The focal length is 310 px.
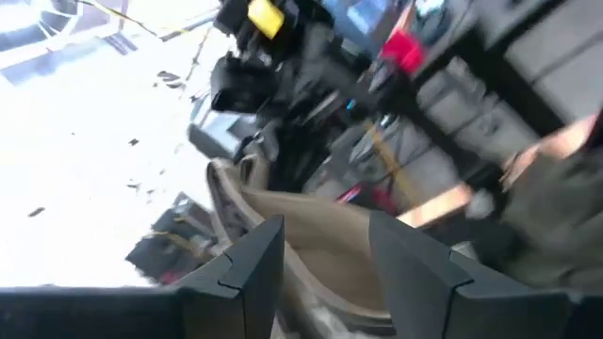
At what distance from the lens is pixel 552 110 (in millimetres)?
942

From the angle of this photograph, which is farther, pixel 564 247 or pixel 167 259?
pixel 167 259

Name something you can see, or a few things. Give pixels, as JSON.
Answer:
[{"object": "khaki", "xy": [320, 231]}]

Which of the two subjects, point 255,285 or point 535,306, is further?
point 255,285

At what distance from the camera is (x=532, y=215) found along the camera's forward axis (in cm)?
50.3

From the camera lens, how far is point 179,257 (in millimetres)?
2672

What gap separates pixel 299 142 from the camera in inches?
10.53

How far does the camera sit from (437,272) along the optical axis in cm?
6.3

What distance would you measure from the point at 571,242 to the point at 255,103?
46.7 centimetres

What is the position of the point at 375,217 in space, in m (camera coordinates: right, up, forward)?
(0.024, -0.015, 0.101)

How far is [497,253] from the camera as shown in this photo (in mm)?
516

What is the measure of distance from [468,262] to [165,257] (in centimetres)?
293.1

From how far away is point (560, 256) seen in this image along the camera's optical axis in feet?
1.455

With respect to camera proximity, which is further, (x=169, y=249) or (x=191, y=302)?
(x=169, y=249)

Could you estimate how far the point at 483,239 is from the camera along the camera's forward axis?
552 mm

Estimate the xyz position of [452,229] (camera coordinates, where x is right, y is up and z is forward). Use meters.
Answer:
(0.302, -0.115, 0.616)

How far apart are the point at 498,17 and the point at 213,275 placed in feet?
3.773

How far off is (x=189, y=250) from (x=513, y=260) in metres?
2.666
